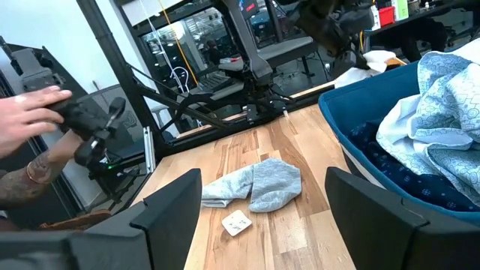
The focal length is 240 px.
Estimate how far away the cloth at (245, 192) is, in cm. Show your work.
Real size ≈ 16.6 cm
Endpoints: (208, 206), (299, 174)
Apparent size = √((299 - 208)² + (206 - 174)²) = 96 px
Depth = focal length · real size / apparent size = 240 · 16.6 / 96 = 41.5 cm
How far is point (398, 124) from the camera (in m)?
0.26
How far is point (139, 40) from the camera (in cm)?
319.3
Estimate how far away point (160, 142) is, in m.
0.78
